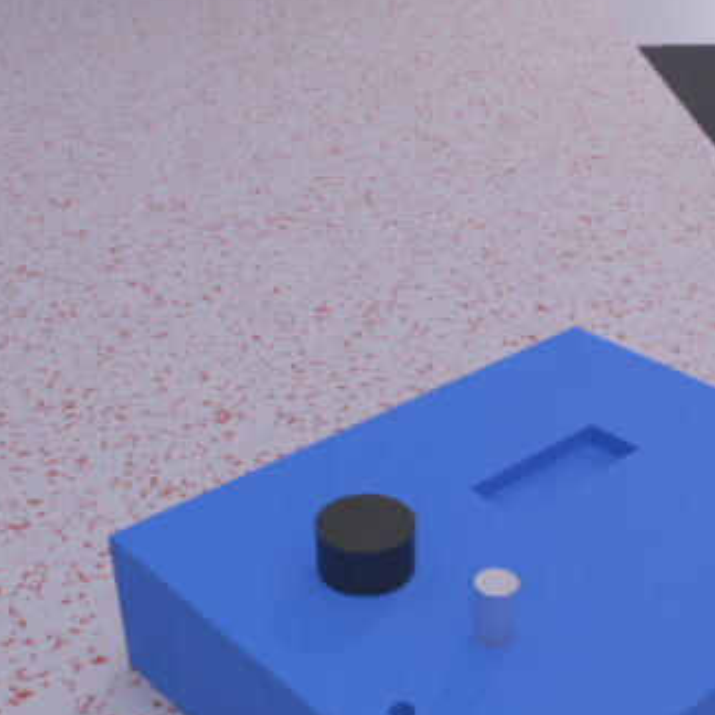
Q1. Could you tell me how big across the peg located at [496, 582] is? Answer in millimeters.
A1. 10 mm.

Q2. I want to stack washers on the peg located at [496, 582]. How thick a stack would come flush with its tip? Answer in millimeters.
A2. 16 mm.

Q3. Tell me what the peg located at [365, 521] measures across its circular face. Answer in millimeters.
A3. 26 mm.

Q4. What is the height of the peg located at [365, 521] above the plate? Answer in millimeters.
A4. 14 mm.

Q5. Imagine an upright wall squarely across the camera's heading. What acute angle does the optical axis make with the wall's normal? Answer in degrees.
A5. 28°.

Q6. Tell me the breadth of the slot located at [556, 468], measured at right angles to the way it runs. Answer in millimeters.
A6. 19 mm.

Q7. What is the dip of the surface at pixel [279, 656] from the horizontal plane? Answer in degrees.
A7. 0°.

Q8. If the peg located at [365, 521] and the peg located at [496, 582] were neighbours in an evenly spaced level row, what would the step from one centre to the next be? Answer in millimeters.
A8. 41 mm.

